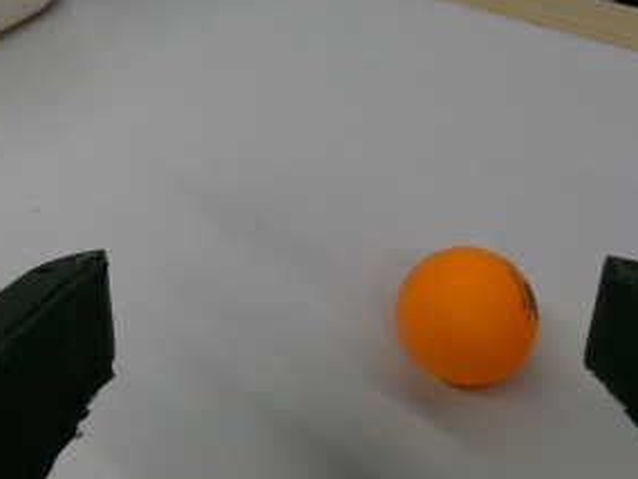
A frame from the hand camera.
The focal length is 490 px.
Scanning this image right to left, as in Arabic, would you reach the orange ball before or after the centre?
Before

If the orange ball were pushed directly toward the centre of the photo, which way would it move in the image, left or right?
Left

